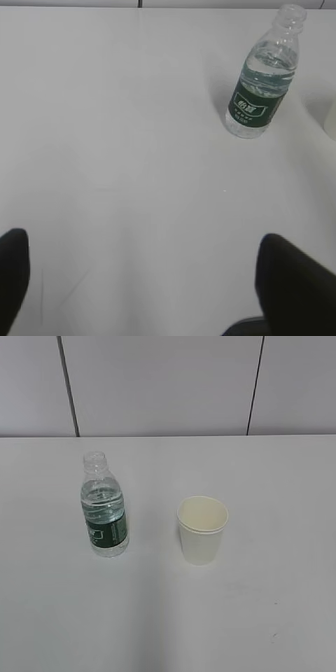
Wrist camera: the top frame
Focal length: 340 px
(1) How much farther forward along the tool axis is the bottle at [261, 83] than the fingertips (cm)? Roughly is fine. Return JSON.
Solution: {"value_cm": 27}
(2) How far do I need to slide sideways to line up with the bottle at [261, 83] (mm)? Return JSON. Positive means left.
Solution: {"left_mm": -121}
